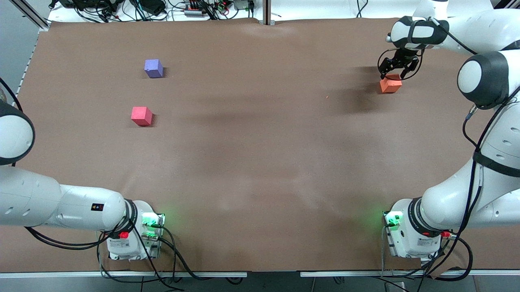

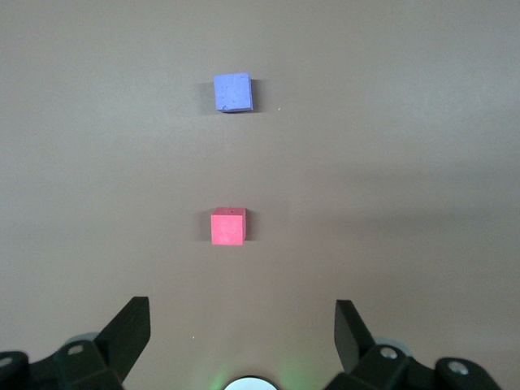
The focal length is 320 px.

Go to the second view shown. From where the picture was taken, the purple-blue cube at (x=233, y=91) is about 54.5 cm away.
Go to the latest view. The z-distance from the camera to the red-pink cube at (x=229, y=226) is 59.4 cm.
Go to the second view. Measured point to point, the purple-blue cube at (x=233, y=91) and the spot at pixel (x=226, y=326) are 49.9 cm apart.
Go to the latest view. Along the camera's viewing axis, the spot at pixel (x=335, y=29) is 57.1 cm out.
